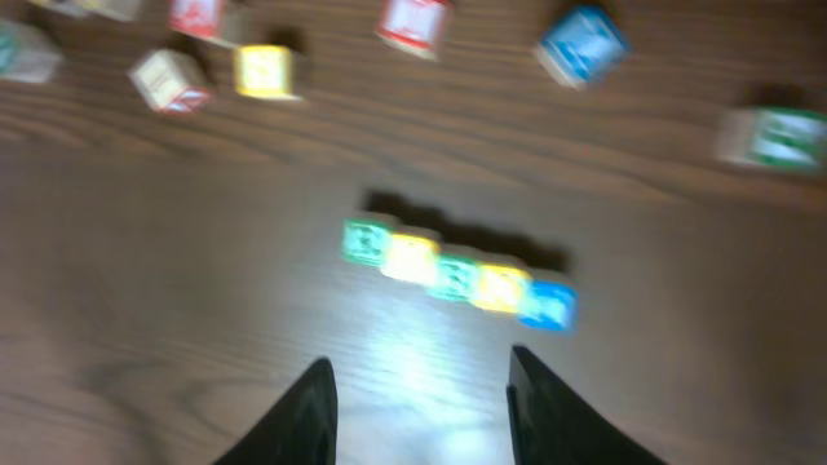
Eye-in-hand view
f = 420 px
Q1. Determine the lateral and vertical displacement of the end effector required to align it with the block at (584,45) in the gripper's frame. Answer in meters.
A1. right: 0.10 m, up: 0.07 m

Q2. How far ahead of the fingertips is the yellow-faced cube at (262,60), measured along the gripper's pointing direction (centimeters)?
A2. 21 cm

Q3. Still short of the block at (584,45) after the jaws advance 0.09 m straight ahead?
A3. yes

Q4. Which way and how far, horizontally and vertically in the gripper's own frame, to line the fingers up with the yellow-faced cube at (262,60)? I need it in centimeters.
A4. left: 9 cm, up: 6 cm

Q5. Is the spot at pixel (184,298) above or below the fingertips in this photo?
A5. above

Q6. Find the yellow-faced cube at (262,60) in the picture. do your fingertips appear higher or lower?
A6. lower

